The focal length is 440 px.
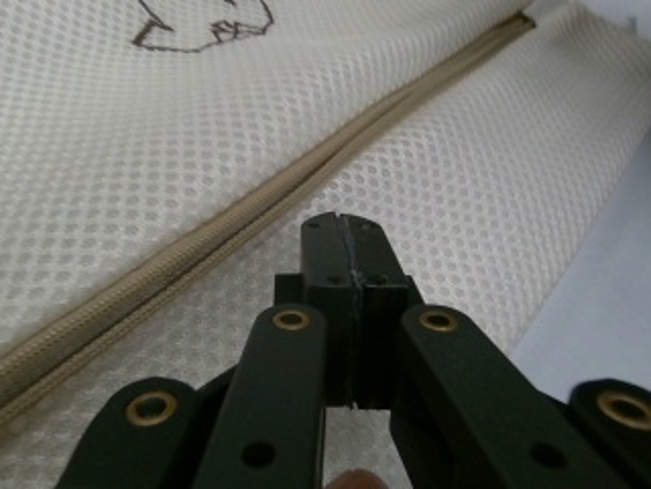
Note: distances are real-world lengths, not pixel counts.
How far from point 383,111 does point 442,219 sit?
43 millimetres

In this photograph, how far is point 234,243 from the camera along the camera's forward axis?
10.6cm

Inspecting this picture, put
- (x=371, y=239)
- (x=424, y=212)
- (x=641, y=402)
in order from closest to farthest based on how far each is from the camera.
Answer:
(x=641, y=402) < (x=371, y=239) < (x=424, y=212)

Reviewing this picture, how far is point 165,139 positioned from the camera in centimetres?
11.8

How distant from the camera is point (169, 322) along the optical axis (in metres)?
0.098

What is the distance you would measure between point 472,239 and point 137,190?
94 millimetres

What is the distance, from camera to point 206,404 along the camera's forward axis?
2.39 inches

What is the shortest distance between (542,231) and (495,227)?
19 millimetres

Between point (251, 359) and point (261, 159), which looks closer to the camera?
point (251, 359)

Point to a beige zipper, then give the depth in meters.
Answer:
(167, 269), 0.097 meters

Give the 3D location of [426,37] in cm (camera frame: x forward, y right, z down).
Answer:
(17.1, 3.8, -7.9)

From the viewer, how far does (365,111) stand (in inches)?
5.68

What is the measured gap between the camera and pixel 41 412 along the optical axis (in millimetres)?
84

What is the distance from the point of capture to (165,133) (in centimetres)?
12.0

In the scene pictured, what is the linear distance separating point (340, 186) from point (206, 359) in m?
0.058

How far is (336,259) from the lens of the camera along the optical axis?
0.087m

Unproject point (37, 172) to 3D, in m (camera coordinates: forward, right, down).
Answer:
(0.110, -0.076, -0.019)

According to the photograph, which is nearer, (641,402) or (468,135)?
(641,402)
